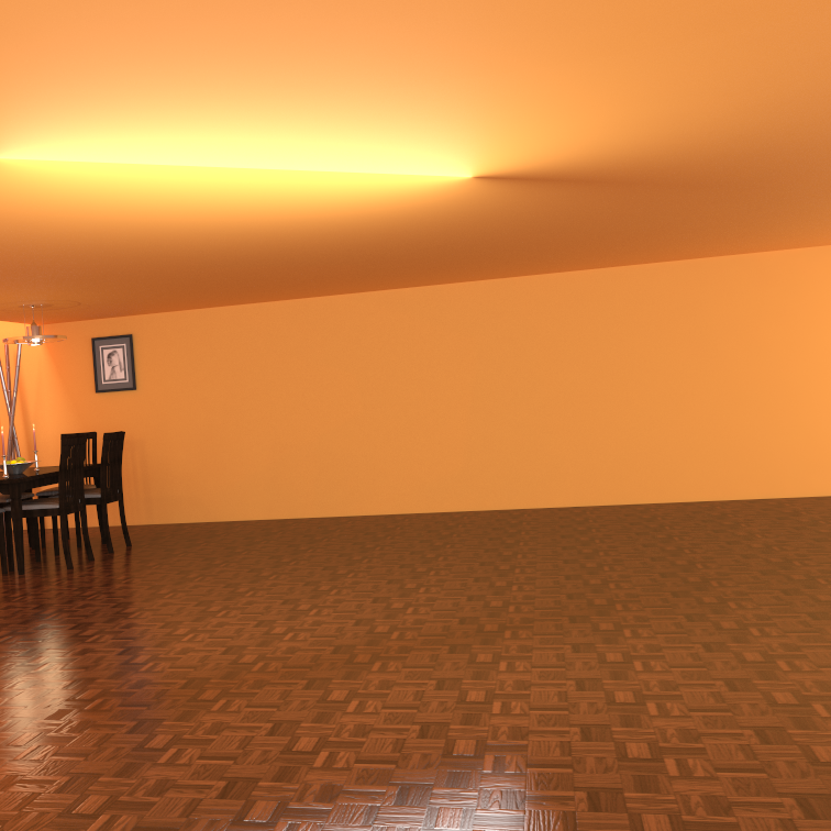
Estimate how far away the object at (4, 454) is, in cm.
616.3
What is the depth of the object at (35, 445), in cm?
670.8
